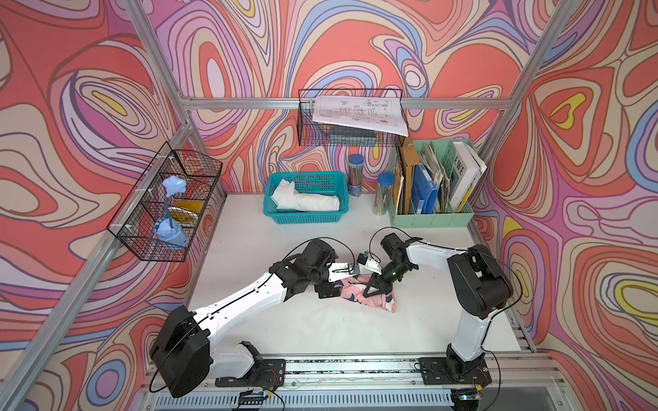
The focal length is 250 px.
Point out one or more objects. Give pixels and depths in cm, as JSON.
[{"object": "blue binder folder", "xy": [424, 190], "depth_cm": 96.9}, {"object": "white yellow book", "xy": [469, 169], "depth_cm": 93.9}, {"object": "blue lid straw tube", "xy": [383, 190], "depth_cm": 104.5}, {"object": "white folded cloth", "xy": [286, 196], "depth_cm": 111.9}, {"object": "yellow item in basket", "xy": [187, 211], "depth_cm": 71.6}, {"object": "teal plastic basket", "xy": [335, 183], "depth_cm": 118.8}]
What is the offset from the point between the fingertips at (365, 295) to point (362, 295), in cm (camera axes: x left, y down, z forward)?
1.1, -0.2, -1.0
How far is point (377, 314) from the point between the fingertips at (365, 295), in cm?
7.2
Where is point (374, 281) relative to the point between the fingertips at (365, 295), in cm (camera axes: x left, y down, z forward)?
-2.4, -5.9, -4.2
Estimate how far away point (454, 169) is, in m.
1.03
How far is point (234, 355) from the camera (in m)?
0.57
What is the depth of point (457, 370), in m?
0.66
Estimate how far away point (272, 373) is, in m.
0.74
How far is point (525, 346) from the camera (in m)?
0.82
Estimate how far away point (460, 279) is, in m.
0.52
